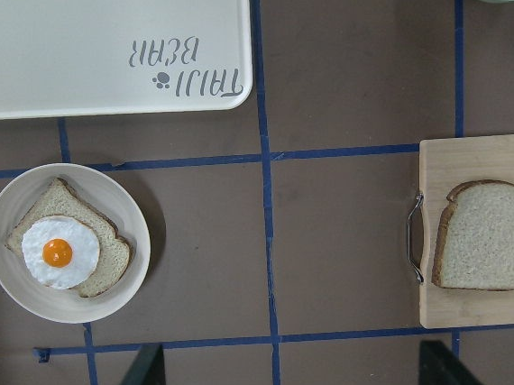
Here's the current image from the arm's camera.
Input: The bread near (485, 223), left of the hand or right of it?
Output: Right
